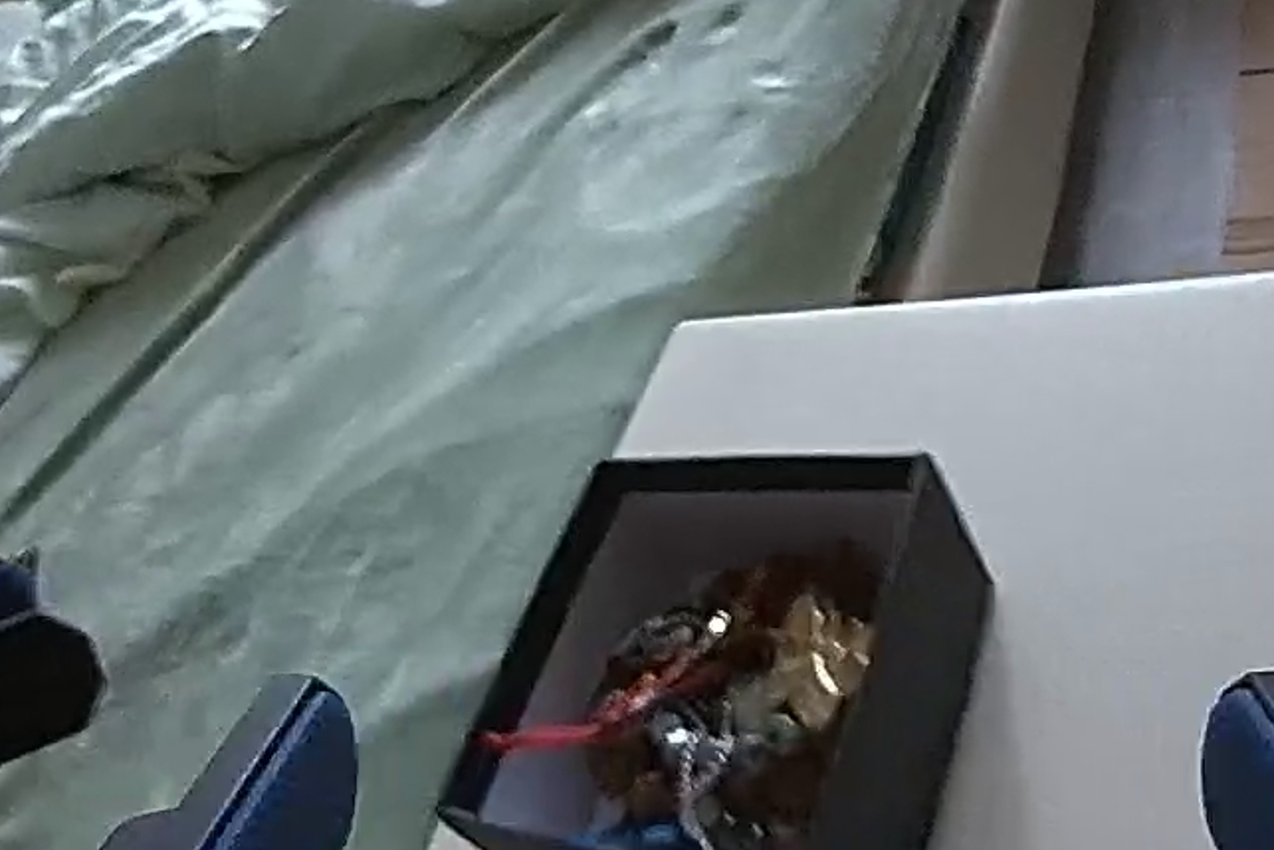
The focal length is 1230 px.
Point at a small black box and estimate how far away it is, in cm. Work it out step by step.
Position in the image: (660, 524)
Endpoints: (524, 619), (953, 736)
Size in the image = sqrt((953 - 524)^2 + (736 - 619)^2) = 445 px
True size: about 11.3 cm
Depth = focal length * true size / size in the image = 1230 * 11.3 / 445 = 31.2 cm
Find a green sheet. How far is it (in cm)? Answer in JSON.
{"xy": [319, 442], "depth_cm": 51.6}
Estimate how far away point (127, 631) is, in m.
0.475
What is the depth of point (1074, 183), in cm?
112.0
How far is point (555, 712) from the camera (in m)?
0.305
